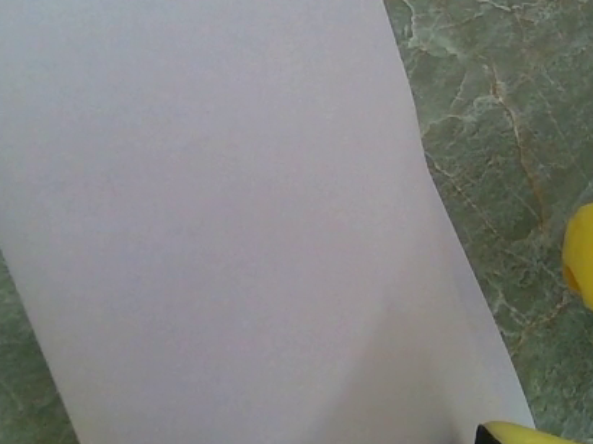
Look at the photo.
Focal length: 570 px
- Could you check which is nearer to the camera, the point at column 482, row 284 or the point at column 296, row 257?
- The point at column 296, row 257.
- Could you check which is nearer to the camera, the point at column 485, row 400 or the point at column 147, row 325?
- The point at column 147, row 325.
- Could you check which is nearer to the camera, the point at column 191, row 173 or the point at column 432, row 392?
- The point at column 191, row 173.
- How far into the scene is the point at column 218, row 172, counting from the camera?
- About 7.2 centimeters.
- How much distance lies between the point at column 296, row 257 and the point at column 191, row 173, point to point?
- About 1.8 centimeters.
